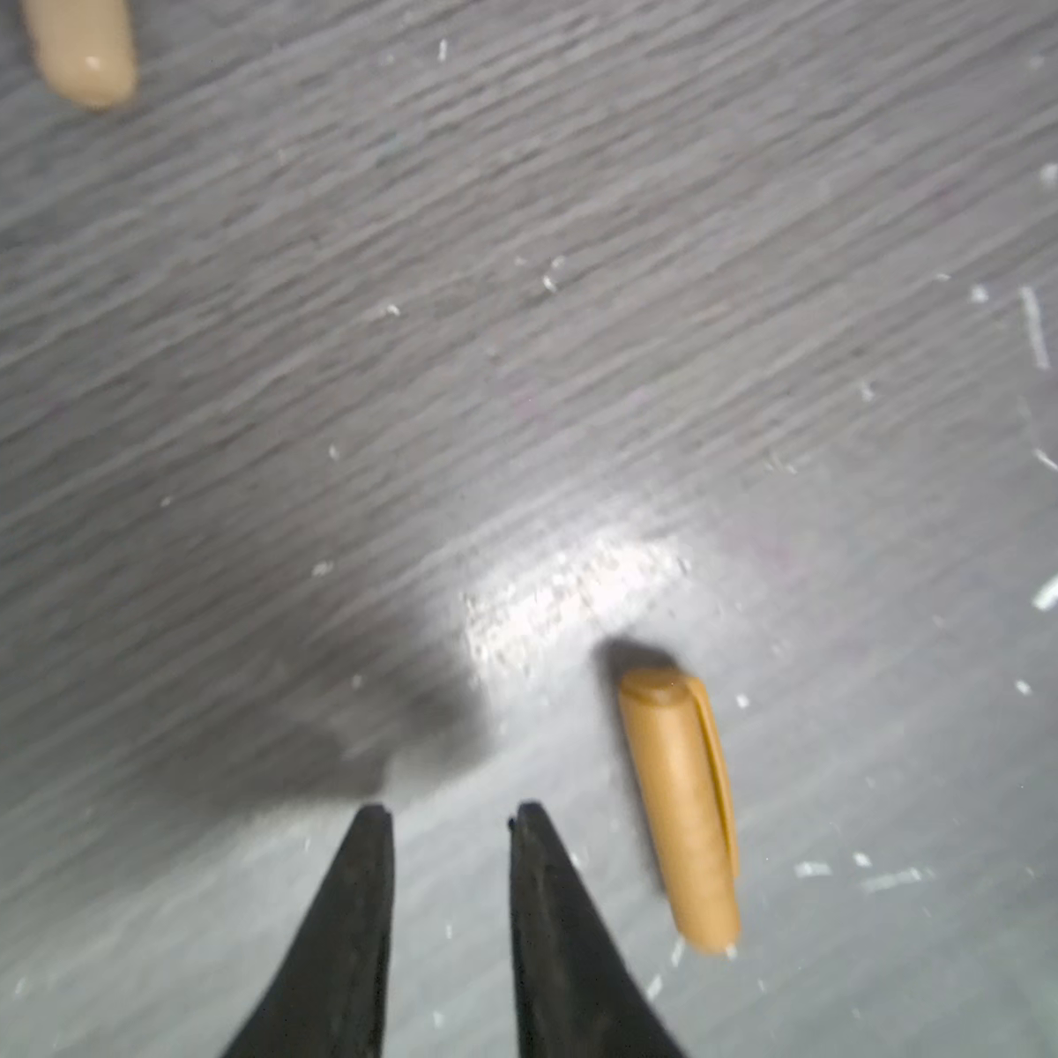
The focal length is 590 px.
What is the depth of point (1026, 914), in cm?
15.8
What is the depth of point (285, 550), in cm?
9.1
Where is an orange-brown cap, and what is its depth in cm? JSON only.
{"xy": [681, 805], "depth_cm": 10.7}
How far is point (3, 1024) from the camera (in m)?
0.100
